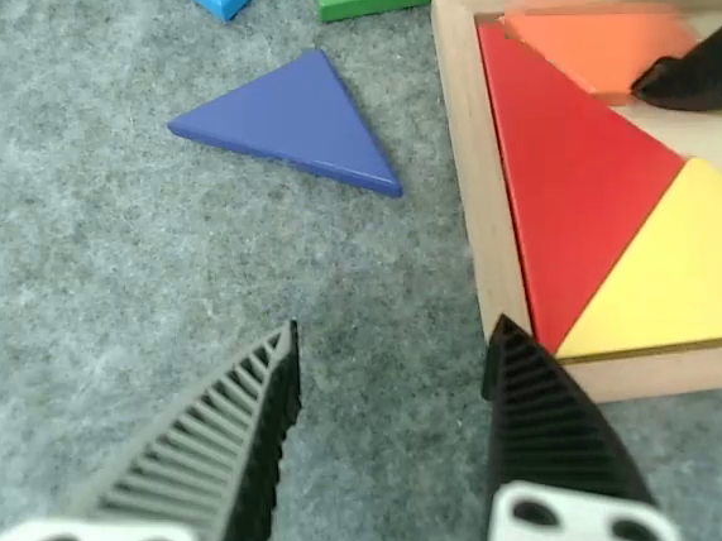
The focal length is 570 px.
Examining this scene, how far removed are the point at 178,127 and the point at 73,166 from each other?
1.01 inches

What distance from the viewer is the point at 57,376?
0.117 meters

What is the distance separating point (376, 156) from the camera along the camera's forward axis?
0.409 ft

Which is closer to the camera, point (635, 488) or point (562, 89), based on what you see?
point (635, 488)

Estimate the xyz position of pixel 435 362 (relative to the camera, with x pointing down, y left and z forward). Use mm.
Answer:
(19, -15, 119)

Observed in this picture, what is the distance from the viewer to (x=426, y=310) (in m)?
0.122

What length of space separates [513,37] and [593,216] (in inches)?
1.87

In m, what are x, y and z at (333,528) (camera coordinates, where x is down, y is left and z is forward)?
(0.049, 0.005, 0.112)

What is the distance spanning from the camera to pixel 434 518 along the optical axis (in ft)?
0.370

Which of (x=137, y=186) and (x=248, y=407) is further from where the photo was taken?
(x=137, y=186)

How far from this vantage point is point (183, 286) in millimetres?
122

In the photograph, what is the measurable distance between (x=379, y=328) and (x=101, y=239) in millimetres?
63

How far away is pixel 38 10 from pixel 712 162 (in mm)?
161

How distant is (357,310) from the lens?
0.398 ft

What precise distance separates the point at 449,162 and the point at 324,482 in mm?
73

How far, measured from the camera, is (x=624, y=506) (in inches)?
2.69

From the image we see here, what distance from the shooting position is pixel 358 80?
13.5cm

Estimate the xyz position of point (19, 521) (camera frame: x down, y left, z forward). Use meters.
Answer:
(0.048, 0.066, 0.111)

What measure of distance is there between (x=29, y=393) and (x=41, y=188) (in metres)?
0.044

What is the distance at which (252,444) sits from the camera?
8.1 cm

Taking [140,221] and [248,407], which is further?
[140,221]
